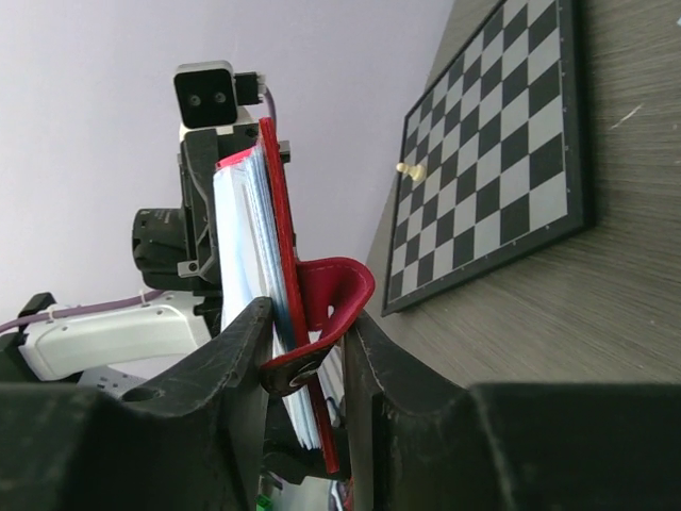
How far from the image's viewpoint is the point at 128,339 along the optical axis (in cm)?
41.4

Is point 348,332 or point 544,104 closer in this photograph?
point 348,332

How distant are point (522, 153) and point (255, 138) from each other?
0.23 m

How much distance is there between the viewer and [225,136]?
12.32 inches

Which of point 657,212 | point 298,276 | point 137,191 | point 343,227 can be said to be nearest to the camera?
point 298,276

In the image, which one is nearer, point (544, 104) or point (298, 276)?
point (298, 276)

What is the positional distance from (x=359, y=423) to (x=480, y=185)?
0.39 meters

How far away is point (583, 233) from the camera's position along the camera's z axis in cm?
33.4

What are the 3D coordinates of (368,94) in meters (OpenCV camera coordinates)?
(0.045, -0.266, 0.763)

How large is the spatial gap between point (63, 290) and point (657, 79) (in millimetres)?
812

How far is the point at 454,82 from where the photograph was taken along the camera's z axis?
564 millimetres

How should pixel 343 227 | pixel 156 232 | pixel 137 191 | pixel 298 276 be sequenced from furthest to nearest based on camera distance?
1. pixel 343 227
2. pixel 137 191
3. pixel 156 232
4. pixel 298 276

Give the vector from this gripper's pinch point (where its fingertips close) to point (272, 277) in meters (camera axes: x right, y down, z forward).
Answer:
(-0.011, -0.010, 0.002)

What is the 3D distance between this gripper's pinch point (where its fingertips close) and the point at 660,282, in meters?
0.23

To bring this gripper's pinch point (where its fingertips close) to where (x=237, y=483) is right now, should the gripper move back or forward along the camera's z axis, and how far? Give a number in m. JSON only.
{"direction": "back", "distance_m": 0.071}

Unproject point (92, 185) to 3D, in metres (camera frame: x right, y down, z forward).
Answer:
(-0.396, -0.111, 0.709)

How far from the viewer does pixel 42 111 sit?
0.67 m

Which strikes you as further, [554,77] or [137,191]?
[137,191]

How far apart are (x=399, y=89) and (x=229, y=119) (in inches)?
19.82

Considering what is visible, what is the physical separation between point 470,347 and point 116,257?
1.935ft

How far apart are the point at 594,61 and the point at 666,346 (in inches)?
9.28

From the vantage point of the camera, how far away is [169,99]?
0.70m

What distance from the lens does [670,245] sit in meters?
0.27

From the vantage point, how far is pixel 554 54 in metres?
0.39

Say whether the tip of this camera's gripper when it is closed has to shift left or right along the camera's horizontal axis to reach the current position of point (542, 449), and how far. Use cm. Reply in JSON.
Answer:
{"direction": "right", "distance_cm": 2.5}

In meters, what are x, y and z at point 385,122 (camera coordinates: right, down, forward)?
(0.075, -0.223, 0.779)

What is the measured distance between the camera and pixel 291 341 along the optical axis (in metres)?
0.14
